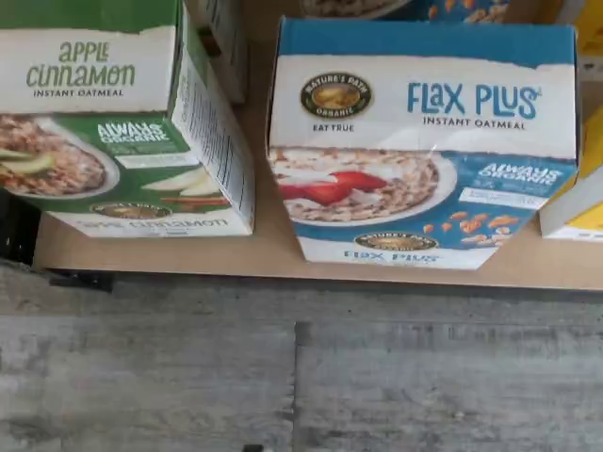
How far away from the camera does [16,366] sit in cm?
51.4

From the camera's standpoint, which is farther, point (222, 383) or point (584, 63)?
point (222, 383)

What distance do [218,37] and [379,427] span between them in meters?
0.327

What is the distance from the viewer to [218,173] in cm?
31.9

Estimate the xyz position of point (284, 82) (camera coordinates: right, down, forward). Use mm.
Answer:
(-11, -65, 239)

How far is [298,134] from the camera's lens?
0.762ft

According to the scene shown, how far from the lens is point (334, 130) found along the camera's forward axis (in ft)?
0.757

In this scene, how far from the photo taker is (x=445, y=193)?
0.880 ft

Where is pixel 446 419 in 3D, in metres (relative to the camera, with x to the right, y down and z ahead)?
(0.112, 0.151, 0.470)

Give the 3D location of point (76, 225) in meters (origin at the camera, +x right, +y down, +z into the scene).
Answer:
(-0.164, -0.008, 0.402)

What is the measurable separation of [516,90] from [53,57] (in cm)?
19.9

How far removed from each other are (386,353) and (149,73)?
1.059ft

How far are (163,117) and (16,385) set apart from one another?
383 millimetres

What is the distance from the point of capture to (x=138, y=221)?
38.3cm

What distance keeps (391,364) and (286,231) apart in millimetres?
151

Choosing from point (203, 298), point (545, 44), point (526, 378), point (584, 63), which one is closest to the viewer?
point (545, 44)

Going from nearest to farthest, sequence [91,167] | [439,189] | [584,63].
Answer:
[439,189]
[91,167]
[584,63]

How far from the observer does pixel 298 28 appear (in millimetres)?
247

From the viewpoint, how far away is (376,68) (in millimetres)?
236

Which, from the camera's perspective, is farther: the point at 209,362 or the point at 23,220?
the point at 209,362

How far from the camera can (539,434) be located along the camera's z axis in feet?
1.514

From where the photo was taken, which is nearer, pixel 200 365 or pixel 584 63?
pixel 584 63

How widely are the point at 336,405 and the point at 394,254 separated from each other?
0.175 metres
